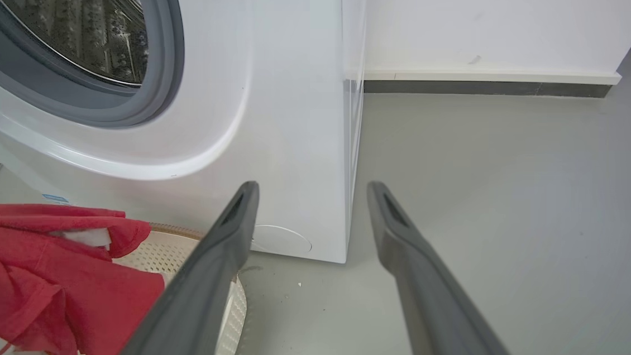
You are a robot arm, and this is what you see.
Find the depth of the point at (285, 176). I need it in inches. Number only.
12.9

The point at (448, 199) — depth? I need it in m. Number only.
0.604

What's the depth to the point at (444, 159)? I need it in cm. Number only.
68.0

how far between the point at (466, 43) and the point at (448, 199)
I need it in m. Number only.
0.447

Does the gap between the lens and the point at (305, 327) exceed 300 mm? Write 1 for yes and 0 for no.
1

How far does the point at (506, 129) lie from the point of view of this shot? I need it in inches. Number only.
28.7

